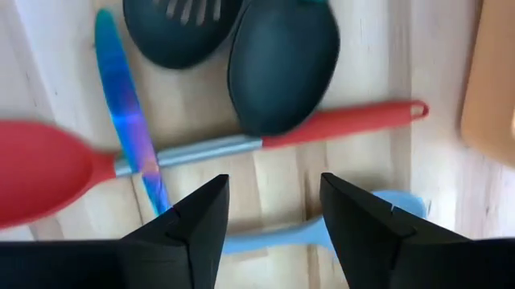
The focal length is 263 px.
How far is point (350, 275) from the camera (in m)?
0.082
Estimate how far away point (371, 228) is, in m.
0.068
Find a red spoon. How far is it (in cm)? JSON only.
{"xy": [45, 170], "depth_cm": 17.4}
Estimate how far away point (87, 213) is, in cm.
19.8
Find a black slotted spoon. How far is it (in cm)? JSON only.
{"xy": [181, 28], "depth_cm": 16.2}
